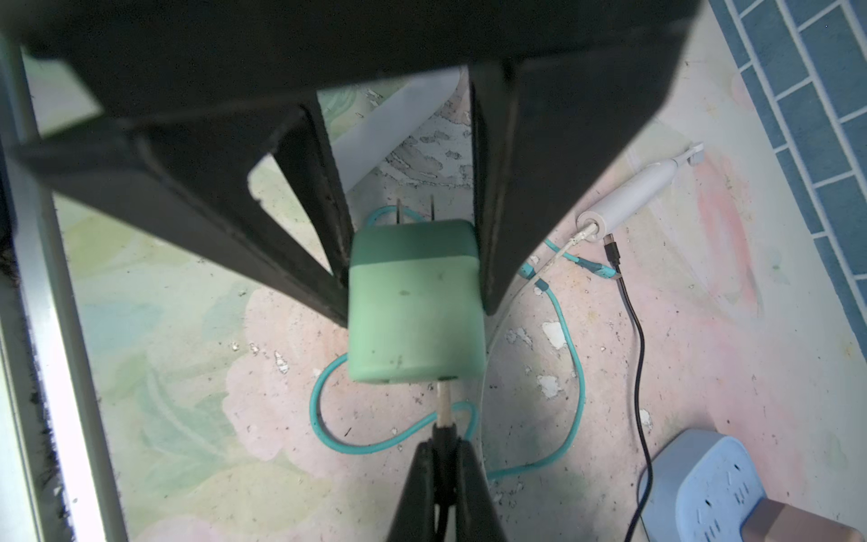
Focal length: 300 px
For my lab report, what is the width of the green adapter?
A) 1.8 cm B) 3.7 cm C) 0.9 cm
B
